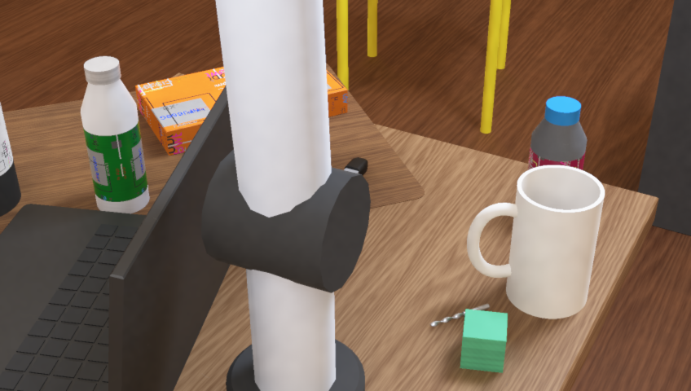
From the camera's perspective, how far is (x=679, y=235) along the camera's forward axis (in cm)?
215.5

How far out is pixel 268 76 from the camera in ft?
1.698

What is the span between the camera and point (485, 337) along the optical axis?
0.719 m

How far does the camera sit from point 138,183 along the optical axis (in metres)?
0.902

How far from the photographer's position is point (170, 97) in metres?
1.039

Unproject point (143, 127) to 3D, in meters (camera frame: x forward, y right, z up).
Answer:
(1.045, -0.216, 0.073)

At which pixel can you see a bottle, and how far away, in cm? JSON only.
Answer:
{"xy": [113, 139], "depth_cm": 86.4}

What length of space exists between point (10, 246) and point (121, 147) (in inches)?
5.04

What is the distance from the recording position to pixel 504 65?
2.839 metres

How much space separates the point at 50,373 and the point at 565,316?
400 mm

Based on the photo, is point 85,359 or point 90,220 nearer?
point 85,359

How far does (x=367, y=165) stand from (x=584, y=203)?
0.249 m

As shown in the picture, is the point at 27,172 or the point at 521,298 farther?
the point at 27,172

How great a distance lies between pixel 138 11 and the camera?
3.204 meters

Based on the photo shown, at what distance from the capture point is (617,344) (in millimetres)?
1863

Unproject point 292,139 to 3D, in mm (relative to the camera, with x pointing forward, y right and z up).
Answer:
(543, -30, 31)

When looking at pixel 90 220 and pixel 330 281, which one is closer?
pixel 330 281

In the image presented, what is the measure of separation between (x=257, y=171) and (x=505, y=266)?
30.4 cm
